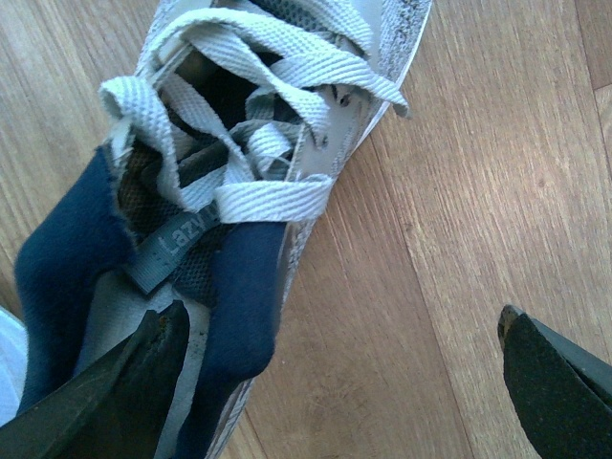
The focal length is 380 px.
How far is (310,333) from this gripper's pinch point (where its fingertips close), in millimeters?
92

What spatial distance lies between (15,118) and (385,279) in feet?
0.608

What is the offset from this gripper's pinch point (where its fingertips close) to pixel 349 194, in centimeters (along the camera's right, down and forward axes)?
(1.2, -4.0, 7.7)

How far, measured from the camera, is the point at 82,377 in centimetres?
7.0

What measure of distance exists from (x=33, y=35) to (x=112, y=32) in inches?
1.33

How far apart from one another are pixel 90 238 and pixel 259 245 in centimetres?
3.4

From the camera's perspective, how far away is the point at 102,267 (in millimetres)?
82

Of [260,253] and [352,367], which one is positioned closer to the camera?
[260,253]

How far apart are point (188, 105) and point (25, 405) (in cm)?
8.0

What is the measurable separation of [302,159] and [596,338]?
0.198m

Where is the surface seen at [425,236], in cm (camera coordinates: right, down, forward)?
(5.7, 0.1, 18.3)

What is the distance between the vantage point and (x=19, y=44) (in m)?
0.165

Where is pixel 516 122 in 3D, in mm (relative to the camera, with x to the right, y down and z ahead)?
(98, -52, 175)

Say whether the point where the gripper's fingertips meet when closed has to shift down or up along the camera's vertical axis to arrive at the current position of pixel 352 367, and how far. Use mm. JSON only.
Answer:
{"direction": "down", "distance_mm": 46}

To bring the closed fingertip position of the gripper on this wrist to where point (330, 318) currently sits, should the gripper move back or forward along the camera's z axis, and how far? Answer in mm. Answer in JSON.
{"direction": "forward", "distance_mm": 87}

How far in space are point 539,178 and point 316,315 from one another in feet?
0.411

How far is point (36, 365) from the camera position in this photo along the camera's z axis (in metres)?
0.086

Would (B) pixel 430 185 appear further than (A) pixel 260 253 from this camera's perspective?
Yes

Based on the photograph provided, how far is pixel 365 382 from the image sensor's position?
0.637 feet

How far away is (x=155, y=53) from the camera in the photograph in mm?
81

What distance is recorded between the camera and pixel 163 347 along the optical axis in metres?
0.084

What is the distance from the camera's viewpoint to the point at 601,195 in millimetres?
182

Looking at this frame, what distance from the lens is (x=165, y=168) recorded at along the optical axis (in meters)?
0.081

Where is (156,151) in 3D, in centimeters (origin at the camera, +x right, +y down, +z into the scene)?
(-3.2, -1.8, 8.1)
